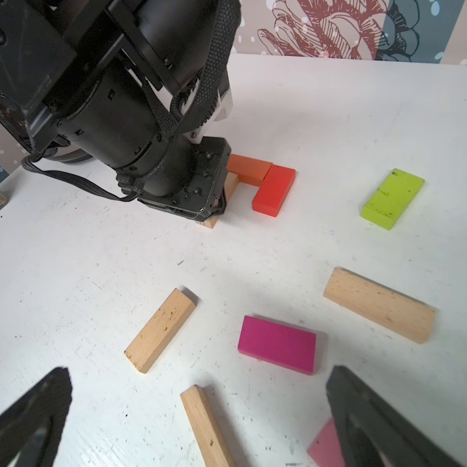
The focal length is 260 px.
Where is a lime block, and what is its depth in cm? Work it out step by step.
Position in the image: (393, 199)
Edge pixels: (373, 223), (410, 174)
Apparent size = sqrt((410 - 373)**2 + (223 - 174)**2) = 61 px
Real size ~ 6.4 cm
Depth = focal length * real size / apparent size = 260 * 6.4 / 61 = 27.3 cm
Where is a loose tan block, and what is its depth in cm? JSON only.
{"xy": [206, 424], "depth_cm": 19.3}
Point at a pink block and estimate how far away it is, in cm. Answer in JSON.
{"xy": [328, 445], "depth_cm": 17.7}
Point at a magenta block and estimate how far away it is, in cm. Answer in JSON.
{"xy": [277, 343], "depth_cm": 21.9}
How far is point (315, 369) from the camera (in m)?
0.215
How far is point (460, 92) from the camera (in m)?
0.332
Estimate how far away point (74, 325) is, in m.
0.296
